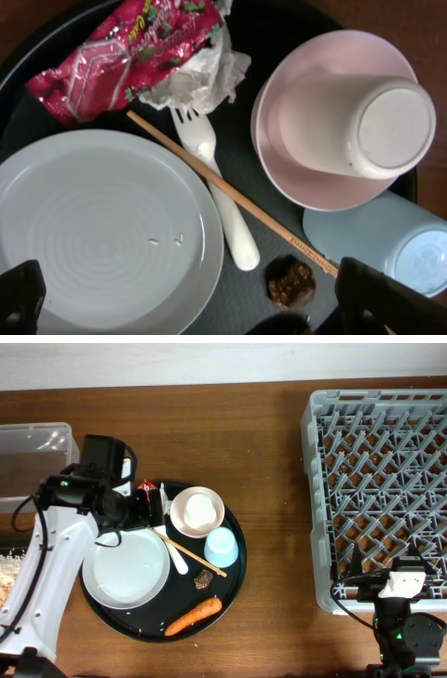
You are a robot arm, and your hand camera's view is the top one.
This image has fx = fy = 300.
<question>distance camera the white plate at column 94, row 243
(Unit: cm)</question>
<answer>24.1 centimeters</answer>
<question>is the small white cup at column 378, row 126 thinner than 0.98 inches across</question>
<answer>no</answer>
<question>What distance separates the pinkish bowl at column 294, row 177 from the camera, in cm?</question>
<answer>21.4 centimeters</answer>
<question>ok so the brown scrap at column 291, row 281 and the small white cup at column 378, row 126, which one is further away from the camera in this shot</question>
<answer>the brown scrap</answer>
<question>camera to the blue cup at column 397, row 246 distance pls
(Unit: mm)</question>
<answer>184 millimeters</answer>
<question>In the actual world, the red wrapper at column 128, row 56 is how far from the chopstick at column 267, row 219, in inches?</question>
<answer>6.5 inches</answer>
